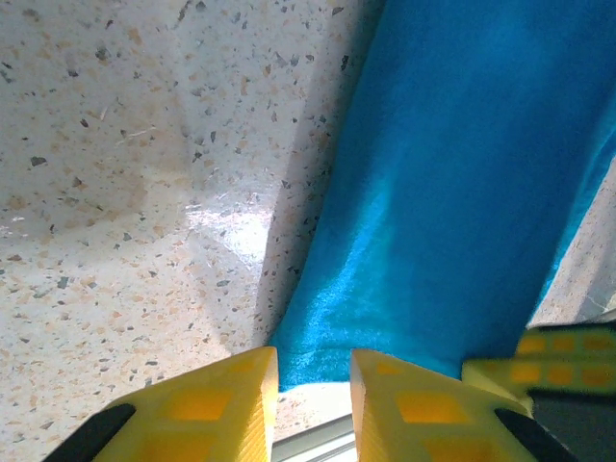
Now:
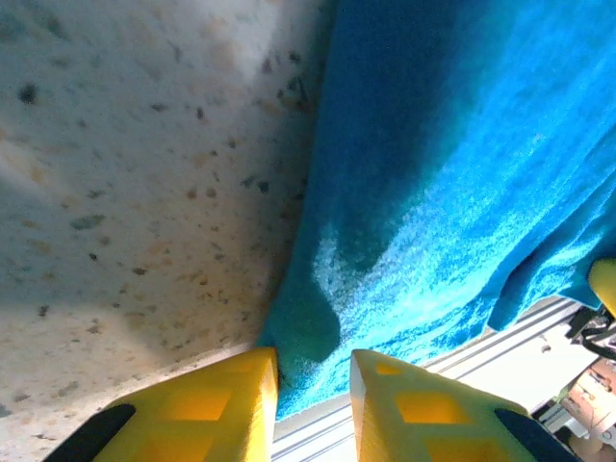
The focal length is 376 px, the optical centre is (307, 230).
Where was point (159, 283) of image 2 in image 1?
[240, 317]
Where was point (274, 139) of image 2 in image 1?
[304, 249]
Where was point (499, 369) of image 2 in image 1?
hidden
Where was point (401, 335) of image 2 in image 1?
hidden
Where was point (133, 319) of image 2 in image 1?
[223, 337]
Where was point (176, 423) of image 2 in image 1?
on the gripper
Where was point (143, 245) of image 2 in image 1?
[240, 296]
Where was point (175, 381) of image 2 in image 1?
on the gripper
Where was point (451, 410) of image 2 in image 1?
on the gripper
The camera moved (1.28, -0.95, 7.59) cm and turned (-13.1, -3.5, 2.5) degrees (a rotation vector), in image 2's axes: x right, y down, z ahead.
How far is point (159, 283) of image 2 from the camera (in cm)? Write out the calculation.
Same point in image 1: (240, 317)
Lens distortion: small
Corrected for the turn = (240, 317) rotated by (13.1, 3.5, -2.5) degrees = (267, 231)
Shift in x = 267 - 159 = 108 px
Pixels from centre = 267 - 307 = -40 px
Depth = (focal length * move right - pixels from centre * move ahead) / shift = (376 * 1.28 - (-40) * 7.59) / 108 = (481.28 - (-303.6)) / 108 = 784.88 / 108 = 7.3 cm
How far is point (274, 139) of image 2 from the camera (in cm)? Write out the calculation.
Same point in image 1: (304, 249)
Lens distortion: small
Corrected for the turn = (304, 249) rotated by (13.1, 3.5, -2.5) degrees = (326, 162)
Shift in x = 326 - 274 = 52 px
Pixels from centre = 326 - 307 = 19 px
Depth = (focal length * move right - pixels from centre * move ahead) / shift = (376 * 1.28 - 19 * 7.59) / 52 = (481.28 - 144.21) / 52 = 337.07 / 52 = 6.5 cm
